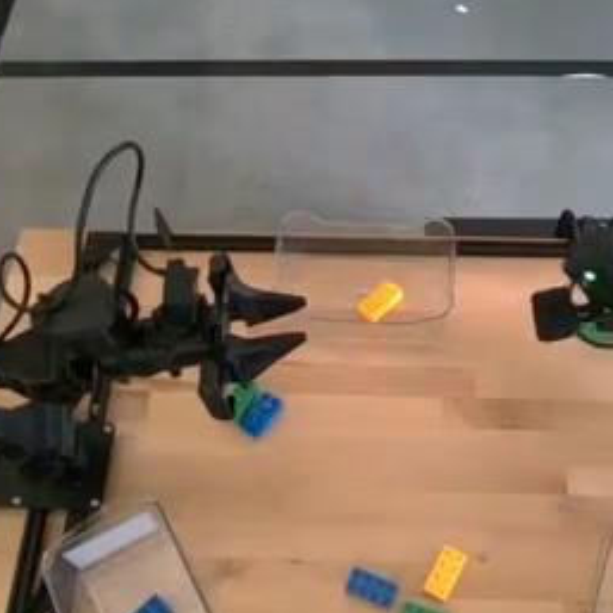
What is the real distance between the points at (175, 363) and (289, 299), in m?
0.129
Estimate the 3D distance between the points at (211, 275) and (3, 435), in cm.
33.1
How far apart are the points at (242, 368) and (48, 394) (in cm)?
19.8
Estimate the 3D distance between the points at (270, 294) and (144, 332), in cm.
12.8
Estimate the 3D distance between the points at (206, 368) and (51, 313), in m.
0.145
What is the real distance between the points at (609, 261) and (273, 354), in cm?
36.0
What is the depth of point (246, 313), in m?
0.784
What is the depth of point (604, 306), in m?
0.880
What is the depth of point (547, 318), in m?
0.905
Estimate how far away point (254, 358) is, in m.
0.742
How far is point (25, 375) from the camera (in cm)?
73.6
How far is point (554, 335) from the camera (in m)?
0.910
